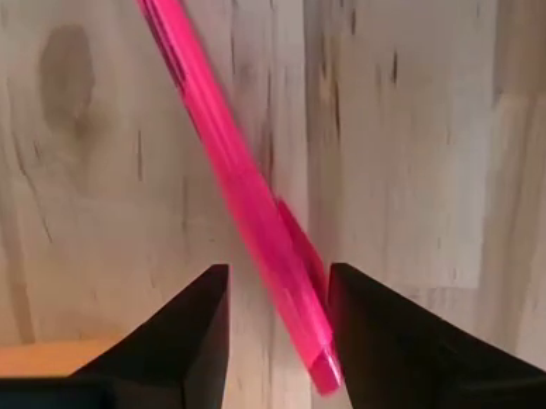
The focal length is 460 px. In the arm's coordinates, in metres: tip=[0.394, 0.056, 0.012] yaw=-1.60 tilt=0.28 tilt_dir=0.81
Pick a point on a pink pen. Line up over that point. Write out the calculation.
Pink pen: at (221, 134)
Where the gripper would land: (291, 267)
Offset right in the picture ≈ -0.018 m
Offset up in the picture ≈ 0.034 m
Picture right, in the arm's axes = (cos(yaw), sin(yaw)) = (cos(-1.60), sin(-1.60)) = (-0.029, -1.000)
Picture up, in the arm's axes = (-sin(yaw), cos(yaw)) = (1.000, -0.029)
Move = offset right · picture right + offset up · picture up = -0.018 · (-0.029, -1.000) + 0.034 · (1.000, -0.029) = (0.035, 0.017) m
Goal = tip + move = (0.394, 0.056) + (0.035, 0.017) = (0.429, 0.073) m
Length of the move = √(0.035² + 0.017²) = 0.039 m
Lined up already (within 0.02 m)? 0.039 ≥ 0.02, so no
